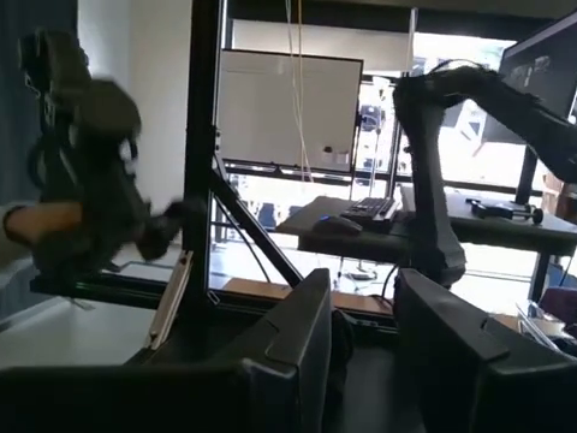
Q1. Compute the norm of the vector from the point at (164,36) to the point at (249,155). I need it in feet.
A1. 3.6

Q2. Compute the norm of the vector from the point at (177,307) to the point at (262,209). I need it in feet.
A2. 9.5

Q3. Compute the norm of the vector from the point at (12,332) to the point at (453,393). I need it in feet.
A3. 8.3

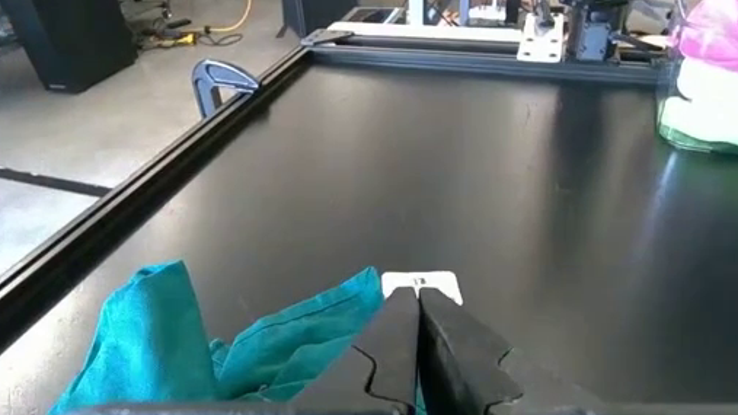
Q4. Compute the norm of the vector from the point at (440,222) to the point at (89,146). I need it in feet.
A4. 8.3

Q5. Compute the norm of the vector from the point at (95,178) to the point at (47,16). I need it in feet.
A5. 4.1

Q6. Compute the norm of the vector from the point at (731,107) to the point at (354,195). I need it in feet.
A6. 1.1

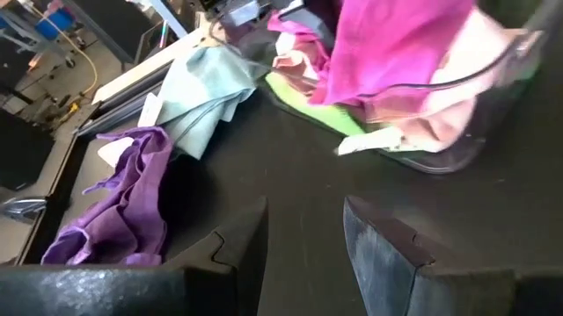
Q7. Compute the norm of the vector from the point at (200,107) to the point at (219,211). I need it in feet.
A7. 0.4

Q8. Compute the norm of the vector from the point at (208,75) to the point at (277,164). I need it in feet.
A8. 0.5

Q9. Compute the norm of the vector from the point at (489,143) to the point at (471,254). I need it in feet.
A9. 0.3

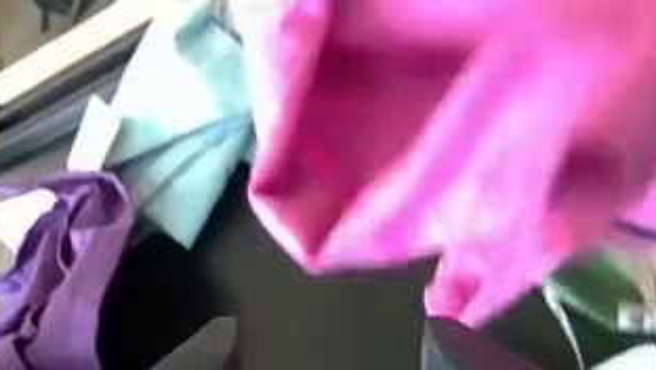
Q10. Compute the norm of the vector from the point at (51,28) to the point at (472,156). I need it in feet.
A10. 11.8

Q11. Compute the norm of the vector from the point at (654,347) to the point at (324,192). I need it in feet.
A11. 0.4

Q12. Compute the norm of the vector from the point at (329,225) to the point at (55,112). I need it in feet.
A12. 1.4

